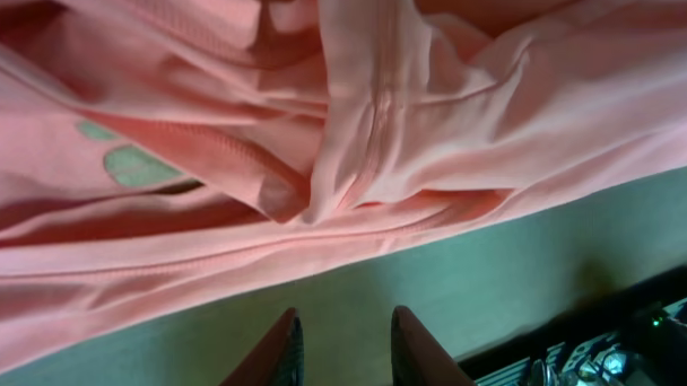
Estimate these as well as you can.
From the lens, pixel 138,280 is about 17.6 cm away.
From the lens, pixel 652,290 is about 42.5 cm away.
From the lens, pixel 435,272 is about 25.9 cm away.
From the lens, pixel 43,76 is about 11.7 cm away.
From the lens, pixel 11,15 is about 10.7 cm away.
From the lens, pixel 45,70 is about 11.6 cm away.
